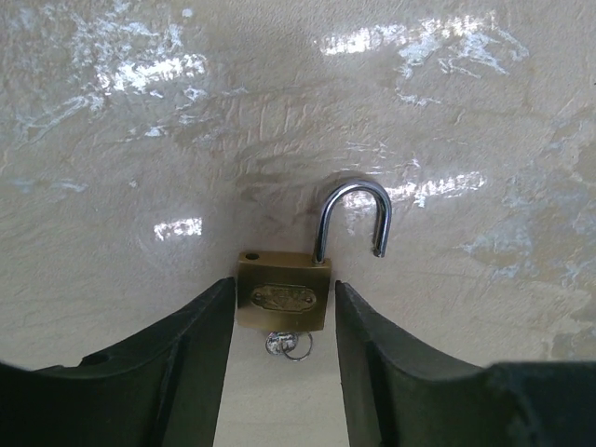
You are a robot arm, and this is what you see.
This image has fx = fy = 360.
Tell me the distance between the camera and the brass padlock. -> Around 142mm.
